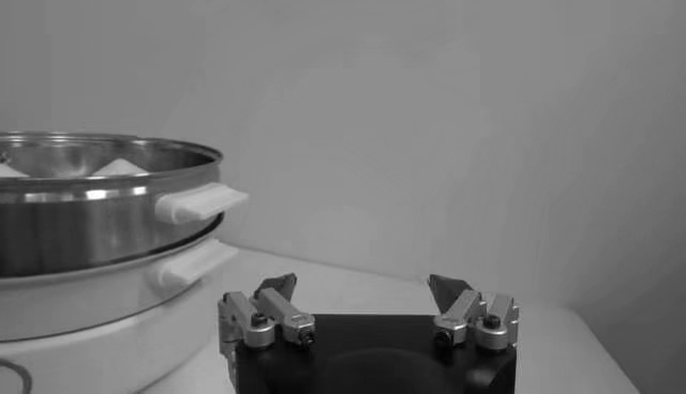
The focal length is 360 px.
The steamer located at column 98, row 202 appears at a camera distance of 0.268 m.
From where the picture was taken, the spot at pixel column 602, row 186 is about 0.547 m away.
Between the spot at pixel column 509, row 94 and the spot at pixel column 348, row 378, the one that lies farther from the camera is the spot at pixel column 509, row 94.
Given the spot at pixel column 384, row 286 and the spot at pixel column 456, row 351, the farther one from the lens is the spot at pixel column 384, row 286.
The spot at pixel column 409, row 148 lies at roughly 0.597 m from the camera.
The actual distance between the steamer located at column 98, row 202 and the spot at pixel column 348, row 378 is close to 0.246 m.
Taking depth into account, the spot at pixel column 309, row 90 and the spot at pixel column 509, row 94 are 0.323 m apart.
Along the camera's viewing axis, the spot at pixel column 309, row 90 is 0.611 m out.
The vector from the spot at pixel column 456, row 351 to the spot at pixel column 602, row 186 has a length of 0.542 m.
